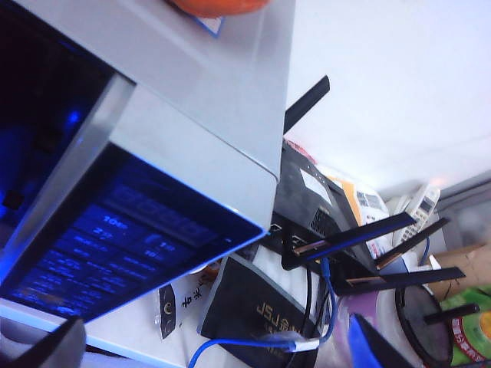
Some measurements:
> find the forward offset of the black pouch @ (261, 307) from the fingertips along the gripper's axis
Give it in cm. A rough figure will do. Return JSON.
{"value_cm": 21}
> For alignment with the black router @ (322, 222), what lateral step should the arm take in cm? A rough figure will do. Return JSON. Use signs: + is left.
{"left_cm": -10}
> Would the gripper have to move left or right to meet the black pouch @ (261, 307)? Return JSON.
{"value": "right"}
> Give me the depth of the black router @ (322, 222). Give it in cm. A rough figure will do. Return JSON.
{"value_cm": 49}
